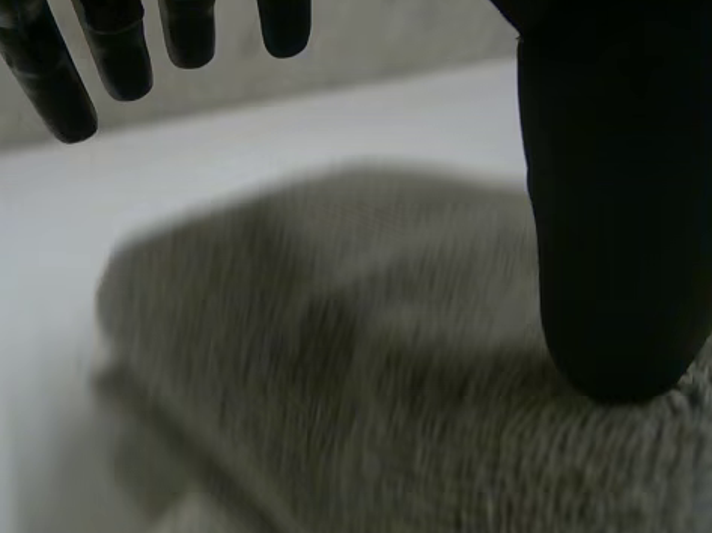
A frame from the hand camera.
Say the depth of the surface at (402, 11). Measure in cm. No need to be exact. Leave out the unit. 77
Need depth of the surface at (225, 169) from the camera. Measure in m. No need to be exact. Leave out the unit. 0.47
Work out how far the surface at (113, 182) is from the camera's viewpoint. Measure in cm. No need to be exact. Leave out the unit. 46
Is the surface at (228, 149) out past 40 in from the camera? no
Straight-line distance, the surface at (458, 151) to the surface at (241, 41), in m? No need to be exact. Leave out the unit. 0.32
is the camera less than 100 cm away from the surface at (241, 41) yes
